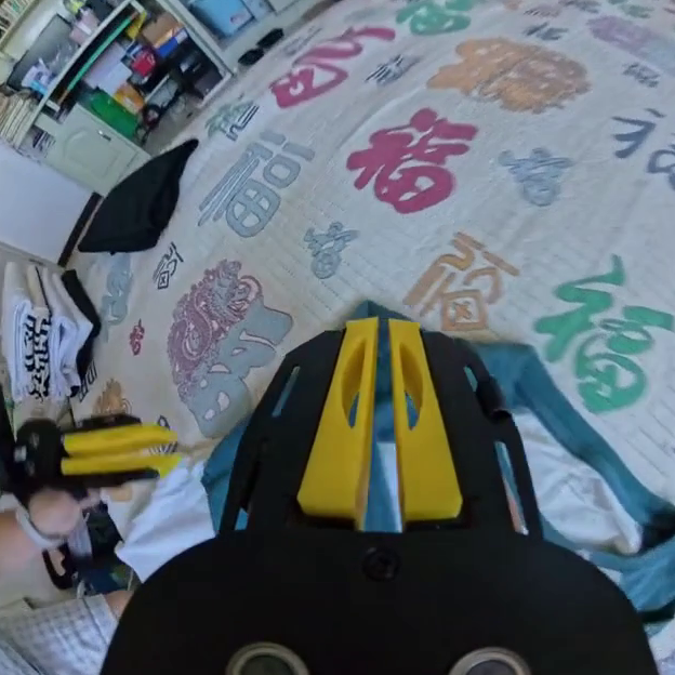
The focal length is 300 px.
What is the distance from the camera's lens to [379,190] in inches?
10.09

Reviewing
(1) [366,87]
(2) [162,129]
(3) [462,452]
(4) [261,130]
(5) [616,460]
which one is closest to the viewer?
(3) [462,452]

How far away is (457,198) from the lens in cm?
22.1

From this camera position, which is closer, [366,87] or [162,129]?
[366,87]

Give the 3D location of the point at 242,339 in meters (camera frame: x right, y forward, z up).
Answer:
(-0.093, 0.293, -0.002)

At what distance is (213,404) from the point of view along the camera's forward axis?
0.30m

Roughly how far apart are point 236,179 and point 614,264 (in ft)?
1.35

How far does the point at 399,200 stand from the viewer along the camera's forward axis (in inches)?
9.64

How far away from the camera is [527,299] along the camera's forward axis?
18.4 centimetres

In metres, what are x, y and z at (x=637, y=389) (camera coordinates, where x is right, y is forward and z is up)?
(0.198, 0.137, -0.037)

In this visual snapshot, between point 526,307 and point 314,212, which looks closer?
point 526,307

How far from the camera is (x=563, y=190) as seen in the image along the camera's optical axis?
18.1 centimetres

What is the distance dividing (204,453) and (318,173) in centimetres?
31.1

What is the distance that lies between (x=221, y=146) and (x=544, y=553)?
0.51 metres

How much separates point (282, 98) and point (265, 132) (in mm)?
61

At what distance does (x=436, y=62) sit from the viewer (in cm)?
26.1

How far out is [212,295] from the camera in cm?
32.4

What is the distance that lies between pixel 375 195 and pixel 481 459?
0.818 feet

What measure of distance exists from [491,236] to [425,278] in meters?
0.06

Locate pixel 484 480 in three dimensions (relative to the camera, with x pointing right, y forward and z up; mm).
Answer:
(32, 59, -33)

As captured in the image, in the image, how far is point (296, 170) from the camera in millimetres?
309

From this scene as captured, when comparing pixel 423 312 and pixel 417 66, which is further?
pixel 417 66

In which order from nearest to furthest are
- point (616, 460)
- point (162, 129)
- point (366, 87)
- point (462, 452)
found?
point (462, 452), point (616, 460), point (366, 87), point (162, 129)
